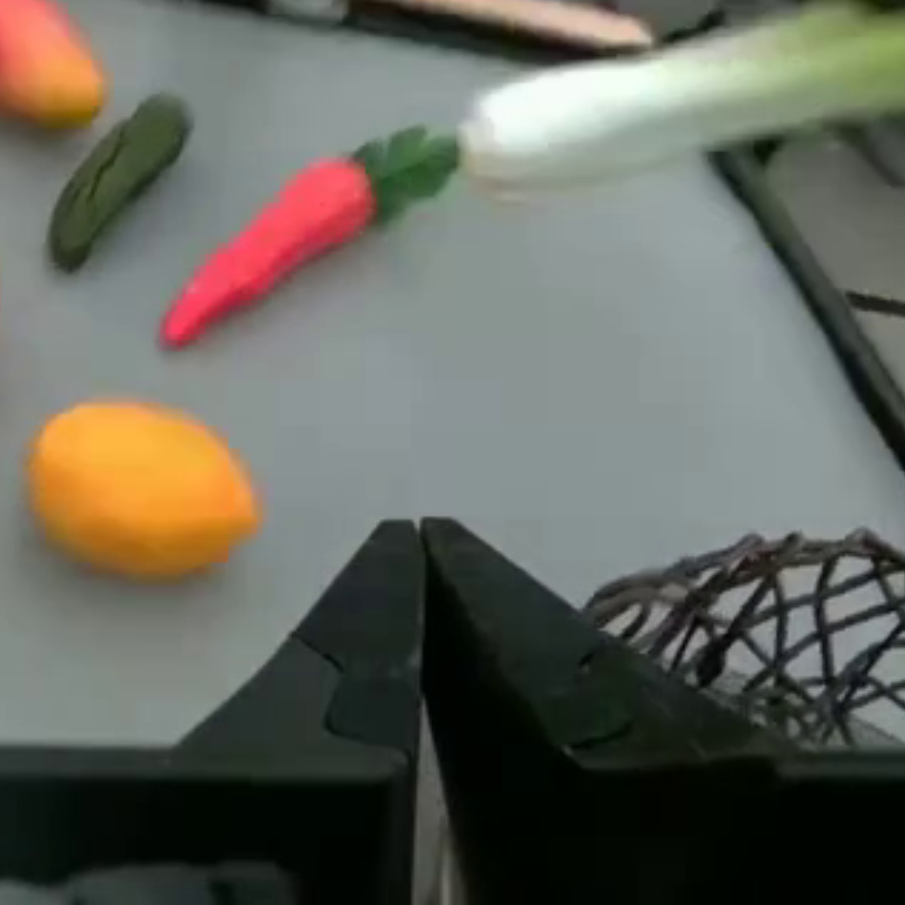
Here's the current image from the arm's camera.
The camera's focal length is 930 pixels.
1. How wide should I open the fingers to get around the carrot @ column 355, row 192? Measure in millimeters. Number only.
36
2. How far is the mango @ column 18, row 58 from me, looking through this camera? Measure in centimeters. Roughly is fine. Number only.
46
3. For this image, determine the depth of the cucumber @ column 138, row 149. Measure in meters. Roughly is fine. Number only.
0.46
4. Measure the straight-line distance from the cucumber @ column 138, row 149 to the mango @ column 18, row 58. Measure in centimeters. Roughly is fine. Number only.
8
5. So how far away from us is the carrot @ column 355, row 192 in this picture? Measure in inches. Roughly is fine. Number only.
18
